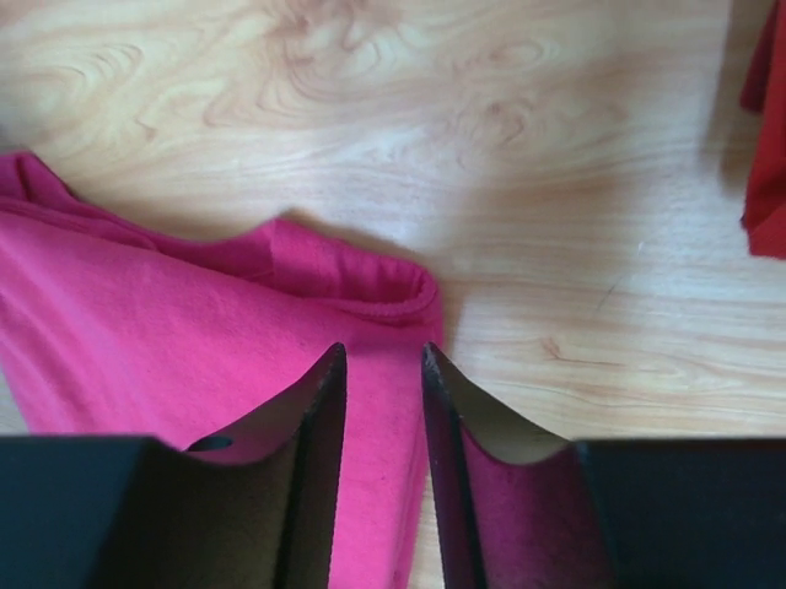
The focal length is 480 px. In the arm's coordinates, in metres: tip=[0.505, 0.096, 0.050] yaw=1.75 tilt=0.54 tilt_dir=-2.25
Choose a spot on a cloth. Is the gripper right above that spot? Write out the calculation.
Cloth: pixel (770, 242)
Spot straight below the gripper: (399, 336)
Offset right in the picture ≈ 0.084 m
Offset up in the picture ≈ 0.053 m
Picture right, in the arm's axes = (cos(yaw), sin(yaw)) = (cos(1.75), sin(1.75)) = (-0.178, 0.984)
Picture up, in the arm's axes = (-sin(yaw), cos(yaw)) = (-0.984, -0.178)
Move = offset right * picture right + offset up * picture up = 0.084 * (-0.178, 0.984) + 0.053 * (-0.984, -0.178) = (-0.067, 0.073) m
New position = tip + move = (0.505, 0.096) + (-0.067, 0.073) = (0.438, 0.169) m
Distance to move = sqrt((-0.067)^2 + 0.073^2) = 0.099 m
Lined up (within 0.02 m)? 0.099 >= 0.02, so no
